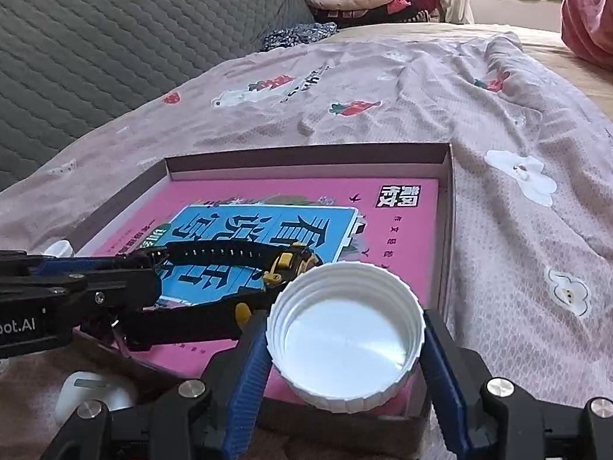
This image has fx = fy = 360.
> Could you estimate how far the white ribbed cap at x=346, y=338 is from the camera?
The camera is 4.5 inches from the white ribbed cap at x=346, y=338.
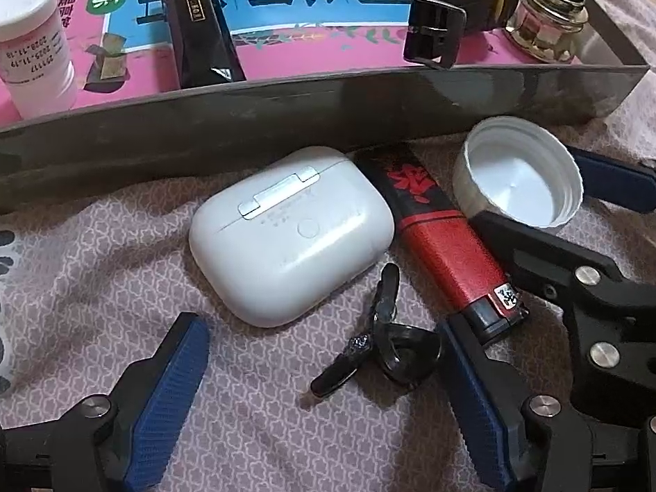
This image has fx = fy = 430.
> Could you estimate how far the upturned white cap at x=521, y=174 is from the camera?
The camera is 6.0 inches from the upturned white cap at x=521, y=174.
